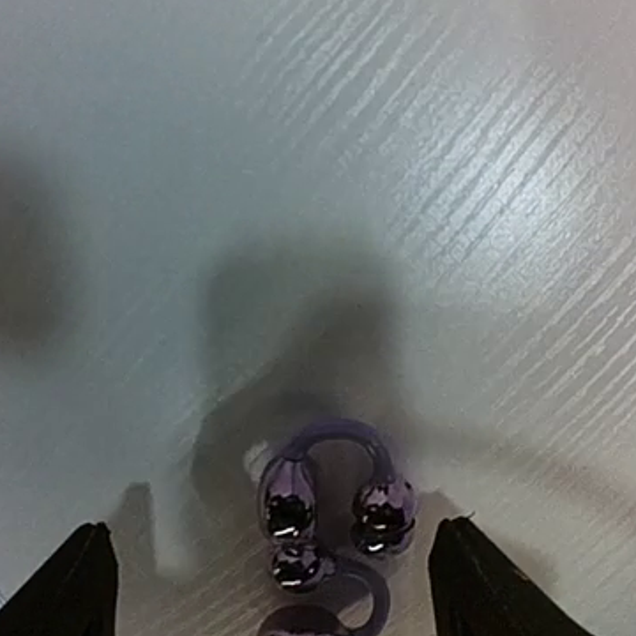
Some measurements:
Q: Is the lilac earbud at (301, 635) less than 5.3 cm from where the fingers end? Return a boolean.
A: True
